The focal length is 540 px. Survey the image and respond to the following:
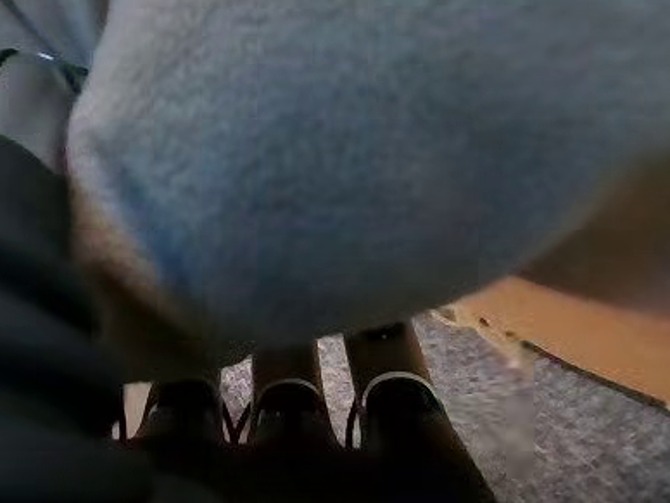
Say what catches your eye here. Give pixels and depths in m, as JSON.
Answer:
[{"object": "cushion", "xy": [396, 49], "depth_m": 0.062}]

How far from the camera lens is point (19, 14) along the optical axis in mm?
78

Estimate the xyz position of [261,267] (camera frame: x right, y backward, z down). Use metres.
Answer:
(-0.010, -0.074, 0.002)

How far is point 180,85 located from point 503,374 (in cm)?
44.0

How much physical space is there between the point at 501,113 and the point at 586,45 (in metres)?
0.010

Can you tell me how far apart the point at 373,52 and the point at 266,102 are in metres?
0.014

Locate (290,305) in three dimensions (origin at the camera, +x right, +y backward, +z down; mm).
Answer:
(-6, -78, 7)

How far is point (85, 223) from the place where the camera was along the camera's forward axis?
0.071 metres

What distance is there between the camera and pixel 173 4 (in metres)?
0.064

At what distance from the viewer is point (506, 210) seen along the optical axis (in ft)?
0.253

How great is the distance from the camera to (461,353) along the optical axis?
492 mm

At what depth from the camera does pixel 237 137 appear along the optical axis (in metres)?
0.067

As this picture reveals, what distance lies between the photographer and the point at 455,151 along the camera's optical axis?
7.0cm

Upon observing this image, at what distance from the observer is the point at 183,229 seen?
72 millimetres
